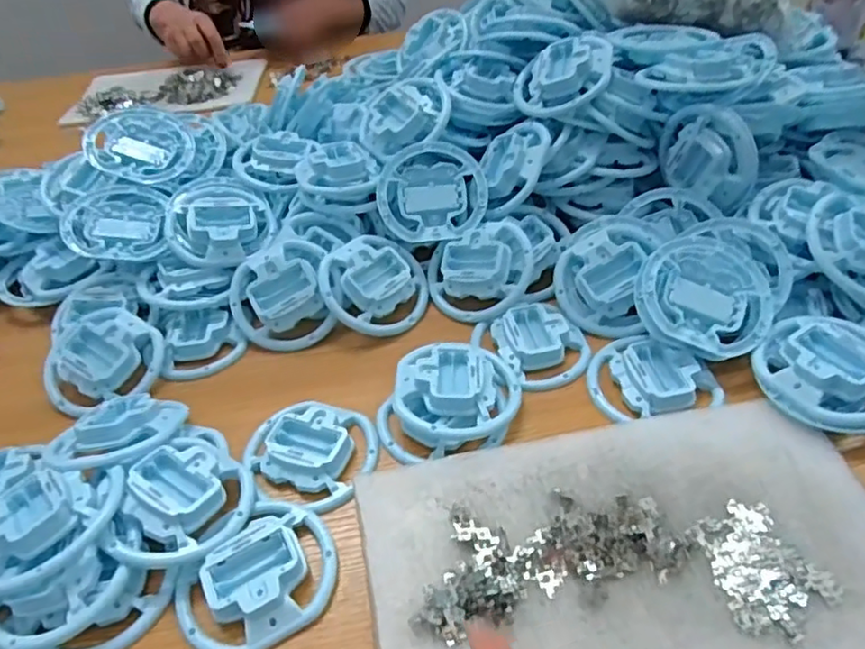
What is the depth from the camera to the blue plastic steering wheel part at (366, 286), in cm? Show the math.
Opposite edges: (319, 286), (427, 286)
True span across the view: about 10.2 cm
Span in the image = 427 - 319 = 108 px
Focal length: about 630 px
Distance = focal length * true span / span in the image = 630 * 10.2 / 108 = 59.5 cm
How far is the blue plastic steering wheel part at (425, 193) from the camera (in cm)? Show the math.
Opposite edges: (376, 193), (488, 193)
True span across the view: about 11.1 cm
Span in the image = 488 - 376 = 112 px
Distance = focal length * true span / span in the image = 630 * 11.1 / 112 = 62.4 cm
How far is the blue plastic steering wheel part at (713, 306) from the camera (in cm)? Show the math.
Opposite edges: (634, 298), (773, 298)
True span across the view: about 11.6 cm
Span in the image = 773 - 634 = 139 px
Distance = focal length * true span / span in the image = 630 * 11.6 / 139 = 52.6 cm
